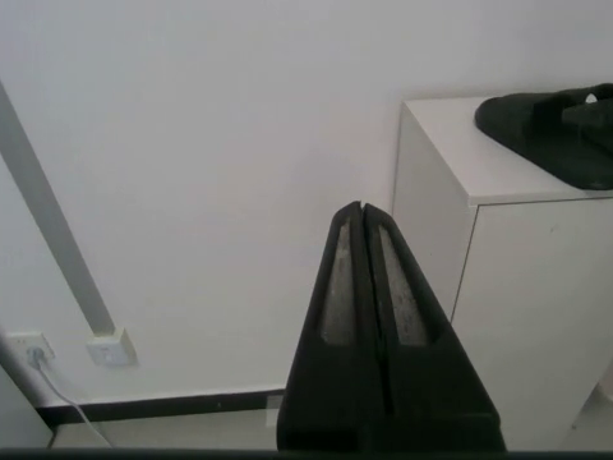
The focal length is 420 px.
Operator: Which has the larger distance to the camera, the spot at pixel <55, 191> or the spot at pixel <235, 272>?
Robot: spot at pixel <235, 272>
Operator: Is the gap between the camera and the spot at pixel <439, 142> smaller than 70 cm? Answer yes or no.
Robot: yes
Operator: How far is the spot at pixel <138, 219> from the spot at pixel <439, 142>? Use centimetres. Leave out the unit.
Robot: 41.1
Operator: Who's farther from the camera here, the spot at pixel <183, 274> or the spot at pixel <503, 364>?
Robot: spot at pixel <183, 274>
